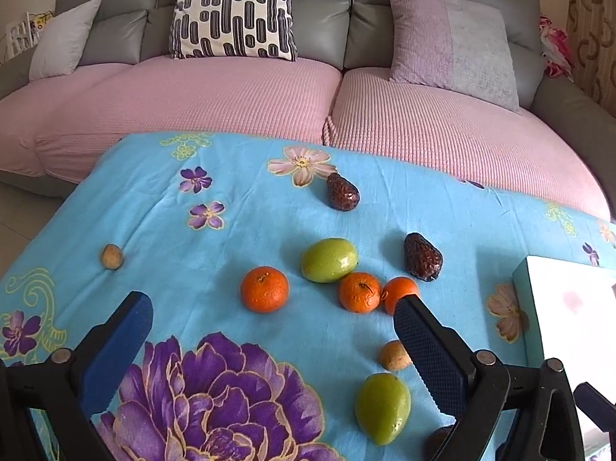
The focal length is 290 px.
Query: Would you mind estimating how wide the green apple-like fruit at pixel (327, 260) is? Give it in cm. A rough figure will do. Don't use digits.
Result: Five centimetres
